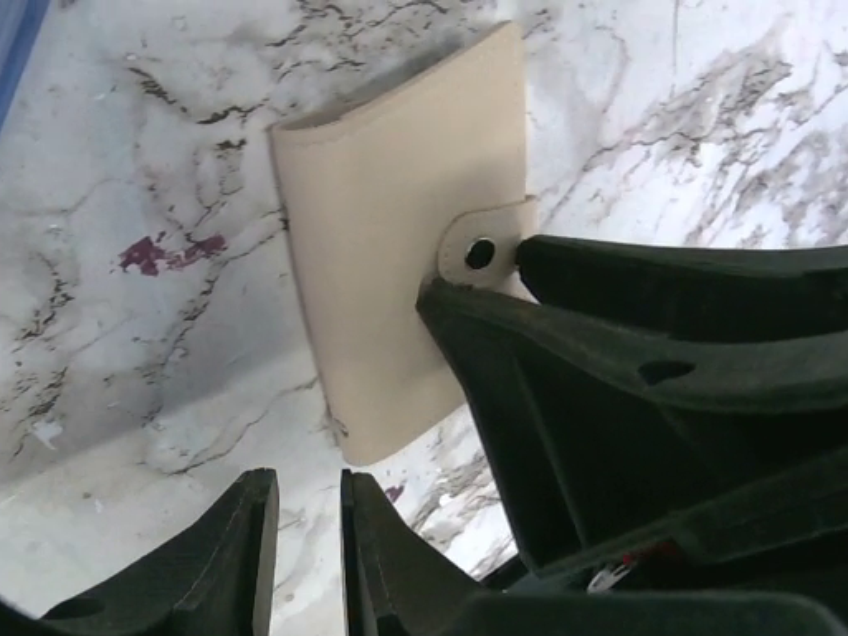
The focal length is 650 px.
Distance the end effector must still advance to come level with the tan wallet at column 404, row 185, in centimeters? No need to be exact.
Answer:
about 7 centimeters
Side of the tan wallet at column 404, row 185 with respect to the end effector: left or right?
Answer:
right
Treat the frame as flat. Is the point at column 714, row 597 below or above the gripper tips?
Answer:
below
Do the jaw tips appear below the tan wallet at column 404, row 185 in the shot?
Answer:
yes
